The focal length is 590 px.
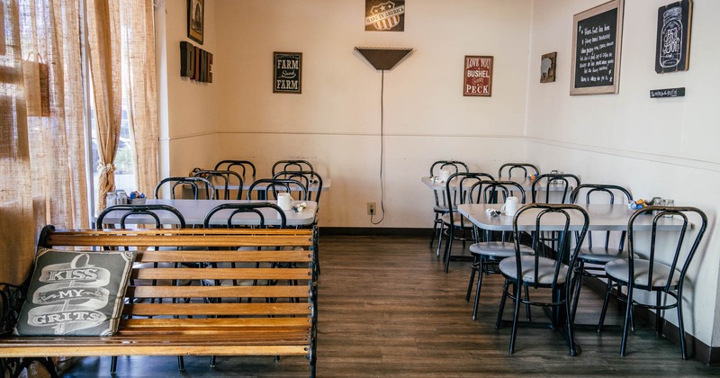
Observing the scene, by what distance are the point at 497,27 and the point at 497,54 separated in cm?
28

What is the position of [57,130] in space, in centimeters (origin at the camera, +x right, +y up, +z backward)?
(-149, 29, -291)

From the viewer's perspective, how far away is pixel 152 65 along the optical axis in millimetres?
4250

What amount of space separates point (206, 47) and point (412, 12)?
218 centimetres

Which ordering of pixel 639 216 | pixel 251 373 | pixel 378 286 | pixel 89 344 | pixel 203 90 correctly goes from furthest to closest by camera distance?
pixel 203 90 → pixel 378 286 → pixel 639 216 → pixel 251 373 → pixel 89 344

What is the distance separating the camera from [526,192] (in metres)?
5.43

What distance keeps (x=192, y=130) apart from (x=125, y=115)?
1.15 meters

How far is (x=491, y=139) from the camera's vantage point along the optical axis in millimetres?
6457

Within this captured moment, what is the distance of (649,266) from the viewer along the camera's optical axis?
3.40 m

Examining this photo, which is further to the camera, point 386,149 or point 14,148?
point 386,149

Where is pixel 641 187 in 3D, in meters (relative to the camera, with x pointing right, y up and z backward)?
(1.94, 0.01, -4.08)

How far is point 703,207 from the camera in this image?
3.39 metres

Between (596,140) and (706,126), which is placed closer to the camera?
(706,126)

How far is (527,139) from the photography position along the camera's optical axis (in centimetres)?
635

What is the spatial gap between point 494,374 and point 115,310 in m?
1.88

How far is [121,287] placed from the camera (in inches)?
101

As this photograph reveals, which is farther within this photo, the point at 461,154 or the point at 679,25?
the point at 461,154

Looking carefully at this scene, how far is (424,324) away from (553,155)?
2.62 m

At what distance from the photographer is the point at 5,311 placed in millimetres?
2414

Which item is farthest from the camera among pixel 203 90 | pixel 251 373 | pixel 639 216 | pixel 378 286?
pixel 203 90

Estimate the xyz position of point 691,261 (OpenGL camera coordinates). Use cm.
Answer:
(194, -42, -346)

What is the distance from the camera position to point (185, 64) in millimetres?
4871

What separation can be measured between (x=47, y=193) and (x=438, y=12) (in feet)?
15.1
